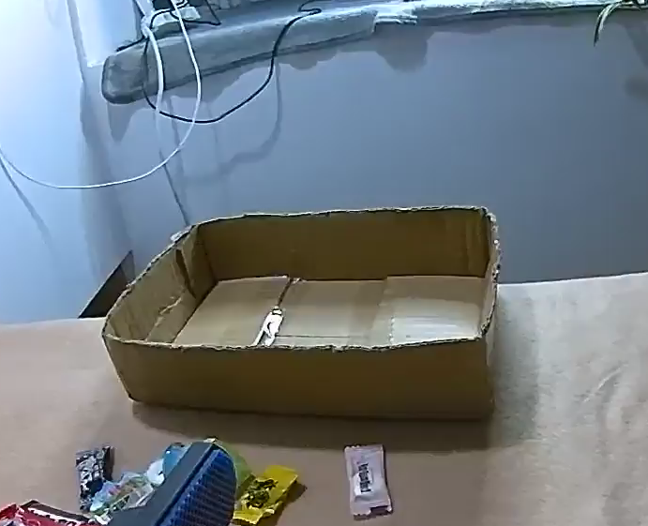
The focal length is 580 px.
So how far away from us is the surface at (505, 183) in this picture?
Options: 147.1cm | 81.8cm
81.8cm
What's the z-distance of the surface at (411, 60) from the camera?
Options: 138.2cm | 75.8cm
75.8cm
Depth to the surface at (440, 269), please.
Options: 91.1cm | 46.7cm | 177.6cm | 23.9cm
46.7cm
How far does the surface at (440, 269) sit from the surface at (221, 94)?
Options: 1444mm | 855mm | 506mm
506mm
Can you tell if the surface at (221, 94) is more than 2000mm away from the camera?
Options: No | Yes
No
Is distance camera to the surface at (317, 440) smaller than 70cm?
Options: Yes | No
Yes
